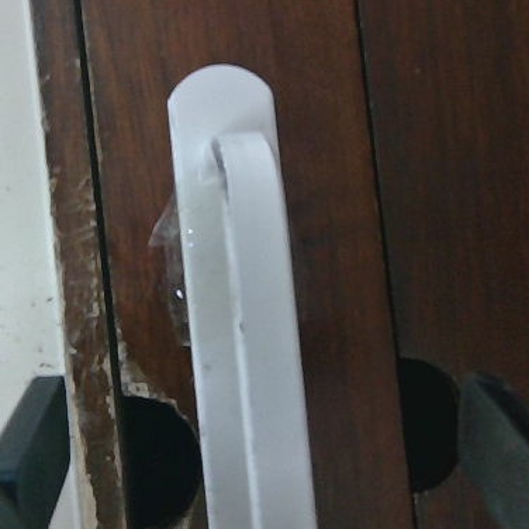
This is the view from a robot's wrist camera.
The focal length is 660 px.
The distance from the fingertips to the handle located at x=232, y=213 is 4.1 cm.
